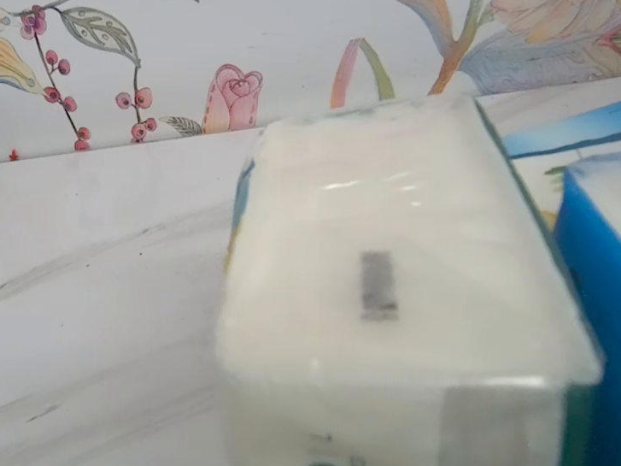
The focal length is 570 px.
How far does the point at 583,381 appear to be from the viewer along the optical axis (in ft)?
0.28

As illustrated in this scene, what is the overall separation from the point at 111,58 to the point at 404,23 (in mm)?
233

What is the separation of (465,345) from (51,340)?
0.26 metres

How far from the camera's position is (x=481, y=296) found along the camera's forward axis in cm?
9.5

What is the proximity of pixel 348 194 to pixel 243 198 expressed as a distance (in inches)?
0.84

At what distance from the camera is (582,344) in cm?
8.8

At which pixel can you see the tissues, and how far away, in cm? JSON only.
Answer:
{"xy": [395, 265], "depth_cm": 10.1}

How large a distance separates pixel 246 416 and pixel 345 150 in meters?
0.06

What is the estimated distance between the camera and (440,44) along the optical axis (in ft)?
1.63

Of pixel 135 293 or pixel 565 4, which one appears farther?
pixel 565 4

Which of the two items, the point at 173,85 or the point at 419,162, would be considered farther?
the point at 173,85

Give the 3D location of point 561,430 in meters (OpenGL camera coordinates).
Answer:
(0.029, -0.023, -0.086)

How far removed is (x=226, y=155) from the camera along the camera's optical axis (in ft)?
1.42

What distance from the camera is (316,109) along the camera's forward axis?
0.51m

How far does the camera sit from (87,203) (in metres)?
0.39

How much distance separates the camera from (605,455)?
5.08 inches

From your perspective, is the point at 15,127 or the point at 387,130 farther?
the point at 15,127

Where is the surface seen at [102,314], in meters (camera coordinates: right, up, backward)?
(-0.114, -0.043, -0.303)
